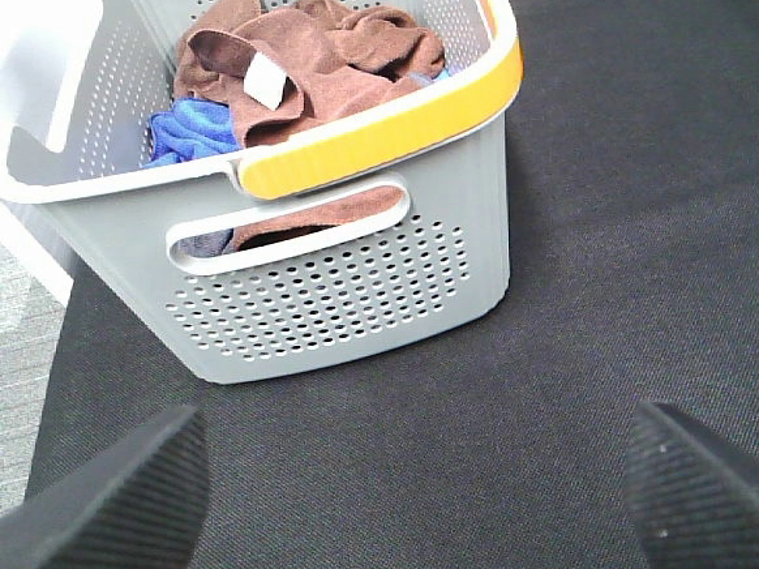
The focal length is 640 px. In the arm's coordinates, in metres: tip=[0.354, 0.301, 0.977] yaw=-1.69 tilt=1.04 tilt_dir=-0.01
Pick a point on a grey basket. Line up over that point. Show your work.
Grey basket: at (338, 289)
Spot straight below the gripper: below the picture
Gap right in the picture ≈ -0.071 m
Gap up in the picture ≈ 0.174 m
Picture right, in the arm's axes = (cos(yaw), sin(yaw)) = (cos(-1.69), sin(-1.69)) = (-0.119, -0.993)
Picture up, in the arm's axes = (-sin(yaw), cos(yaw)) = (0.993, -0.119)
Move = gap right × picture right + gap up × picture up = -0.071 × (-0.119, -0.993) + 0.174 × (0.993, -0.119) = (0.181, 0.050) m
Goal = tip + move = (0.354, 0.301) + (0.181, 0.050) = (0.535, 0.351) m
Distance to move = √(0.181² + 0.050²) = 0.188 m
Already lined up (within 0.02 m)? 0.188 ≥ 0.02, so no
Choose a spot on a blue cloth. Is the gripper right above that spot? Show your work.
Blue cloth: at (196, 125)
Spot straight below the gripper: below the picture
Gap right in the picture ≈ -0.194 m
Gap up in the picture ≈ 0.344 m
Picture right, in the arm's axes = (cos(yaw), sin(yaw)) = (cos(-1.69), sin(-1.69)) = (-0.119, -0.993)
Picture up, in the arm's axes = (-sin(yaw), cos(yaw)) = (0.993, -0.119)
Move = gap right × picture right + gap up × picture up = -0.194 × (-0.119, -0.993) + 0.344 × (0.993, -0.119) = (0.365, 0.152) m
Goal = tip + move = (0.354, 0.301) + (0.365, 0.152) = (0.719, 0.453) m
Distance to move = √(0.365² + 0.152²) = 0.395 m
Lined up (within 0.02 m)? 0.395 ≥ 0.02, so no
